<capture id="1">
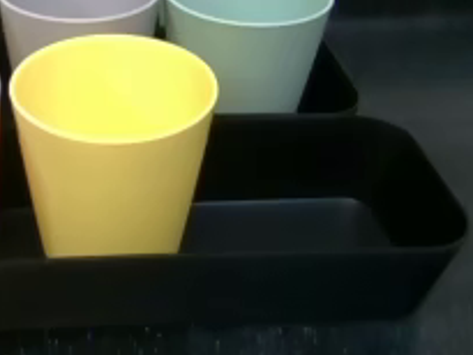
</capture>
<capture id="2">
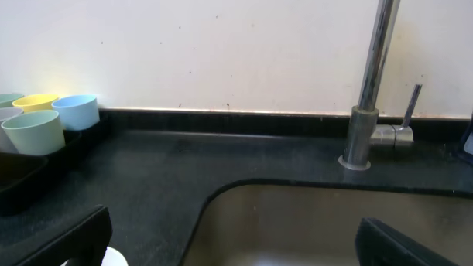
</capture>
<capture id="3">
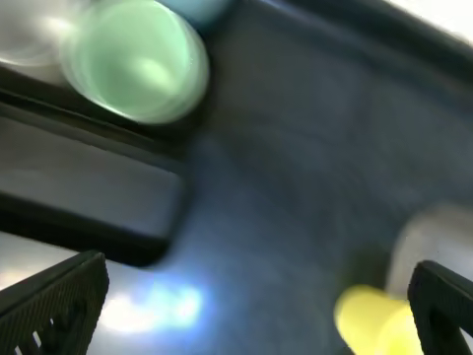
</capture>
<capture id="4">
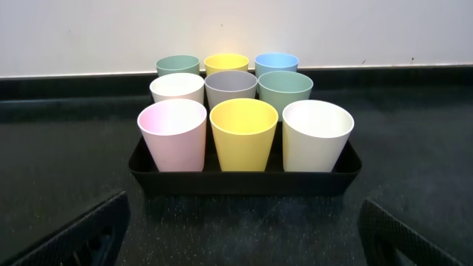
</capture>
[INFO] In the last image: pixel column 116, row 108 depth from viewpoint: 454 mm
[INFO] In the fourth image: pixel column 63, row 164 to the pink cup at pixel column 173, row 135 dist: 208 mm
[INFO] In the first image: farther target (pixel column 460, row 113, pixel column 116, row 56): pixel column 460, row 113
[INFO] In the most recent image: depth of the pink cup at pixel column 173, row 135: 236 mm
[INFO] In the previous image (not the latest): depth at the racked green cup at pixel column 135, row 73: 211 mm
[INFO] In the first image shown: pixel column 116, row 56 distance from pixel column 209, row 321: 109 mm
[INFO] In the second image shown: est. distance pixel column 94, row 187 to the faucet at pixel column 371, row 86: 436 mm
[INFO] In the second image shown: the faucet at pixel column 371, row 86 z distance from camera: 366 mm
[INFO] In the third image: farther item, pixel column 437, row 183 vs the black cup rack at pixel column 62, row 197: pixel column 437, row 183
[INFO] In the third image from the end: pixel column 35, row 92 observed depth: 554 mm
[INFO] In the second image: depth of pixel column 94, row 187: 381 mm
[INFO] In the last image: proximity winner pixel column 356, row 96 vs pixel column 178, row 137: pixel column 178, row 137
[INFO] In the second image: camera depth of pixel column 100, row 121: 510 mm
